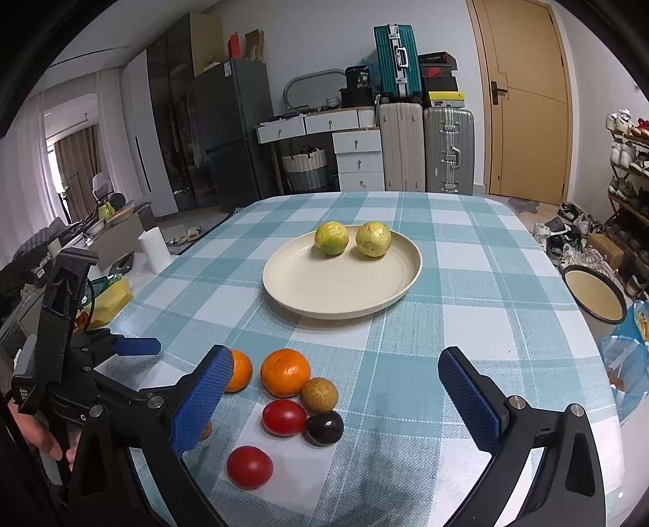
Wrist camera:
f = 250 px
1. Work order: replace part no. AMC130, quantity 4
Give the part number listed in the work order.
AMC130
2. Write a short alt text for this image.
Gripper above a checked tablecloth with a plate and assorted fruit in a home.
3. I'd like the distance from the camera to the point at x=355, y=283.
Its depth is about 0.303 metres.
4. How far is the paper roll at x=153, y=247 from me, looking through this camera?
The camera is 0.574 metres from the paper roll at x=153, y=247.
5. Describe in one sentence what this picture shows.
A gripper with blue-padded fingers reaches over a table with a checked cloth, where small fruit-like items lie near a plate holding two yellow-green fruits, with suitcases, a door and a shoe rack behind.
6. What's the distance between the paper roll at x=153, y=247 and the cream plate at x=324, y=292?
I'd say 0.595 metres.
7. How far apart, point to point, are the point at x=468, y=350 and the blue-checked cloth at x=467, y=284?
~0.103 metres
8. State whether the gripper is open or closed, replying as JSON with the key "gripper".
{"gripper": "open"}
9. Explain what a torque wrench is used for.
It tightens bolts or nuts to a specific, controlled torque.
